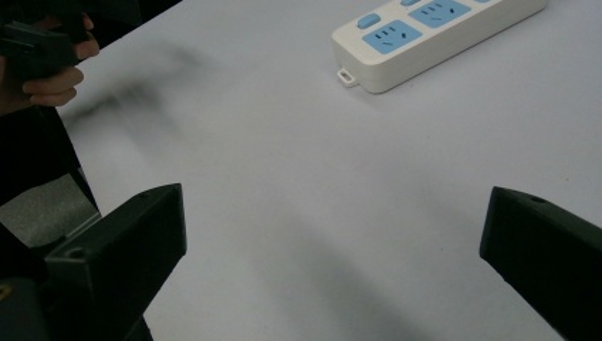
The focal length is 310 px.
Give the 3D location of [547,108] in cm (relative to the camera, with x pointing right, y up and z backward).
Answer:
(15.3, 3.8, -19.0)

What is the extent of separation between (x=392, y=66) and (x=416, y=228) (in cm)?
12.1

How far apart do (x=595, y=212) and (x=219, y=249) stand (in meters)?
0.206

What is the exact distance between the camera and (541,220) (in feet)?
0.236

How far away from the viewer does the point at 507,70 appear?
218mm

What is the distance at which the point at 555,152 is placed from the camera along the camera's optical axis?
172 mm

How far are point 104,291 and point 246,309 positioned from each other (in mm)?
126

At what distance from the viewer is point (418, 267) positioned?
159 millimetres

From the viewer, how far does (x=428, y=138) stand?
0.669 feet

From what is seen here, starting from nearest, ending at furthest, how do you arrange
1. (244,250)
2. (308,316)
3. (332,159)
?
(308,316) → (244,250) → (332,159)

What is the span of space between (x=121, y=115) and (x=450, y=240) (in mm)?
349

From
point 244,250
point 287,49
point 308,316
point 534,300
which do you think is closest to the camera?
point 534,300

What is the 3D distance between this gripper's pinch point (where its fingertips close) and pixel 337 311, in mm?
81

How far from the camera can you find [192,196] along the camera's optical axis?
0.781 ft

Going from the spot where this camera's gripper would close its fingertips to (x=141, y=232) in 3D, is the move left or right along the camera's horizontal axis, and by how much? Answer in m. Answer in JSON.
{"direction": "left", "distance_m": 0.046}

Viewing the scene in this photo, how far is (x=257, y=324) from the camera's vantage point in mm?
166

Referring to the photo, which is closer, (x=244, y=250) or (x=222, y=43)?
(x=244, y=250)

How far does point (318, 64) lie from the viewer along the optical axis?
0.952 feet

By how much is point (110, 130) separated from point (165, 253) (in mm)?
313

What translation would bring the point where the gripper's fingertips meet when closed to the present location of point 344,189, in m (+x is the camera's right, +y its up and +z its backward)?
(0.020, -0.006, -0.088)

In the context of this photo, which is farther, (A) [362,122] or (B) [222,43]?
(B) [222,43]

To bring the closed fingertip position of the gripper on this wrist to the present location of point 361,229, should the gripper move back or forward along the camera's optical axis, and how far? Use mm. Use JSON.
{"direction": "forward", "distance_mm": 68}

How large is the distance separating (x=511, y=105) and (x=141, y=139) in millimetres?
314

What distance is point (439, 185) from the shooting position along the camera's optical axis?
182 mm

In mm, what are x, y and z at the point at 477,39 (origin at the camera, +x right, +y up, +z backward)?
(138, 102, -239)

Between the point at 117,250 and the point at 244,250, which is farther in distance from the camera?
the point at 244,250

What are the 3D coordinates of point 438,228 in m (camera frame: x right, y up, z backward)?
(0.075, -0.031, -0.168)
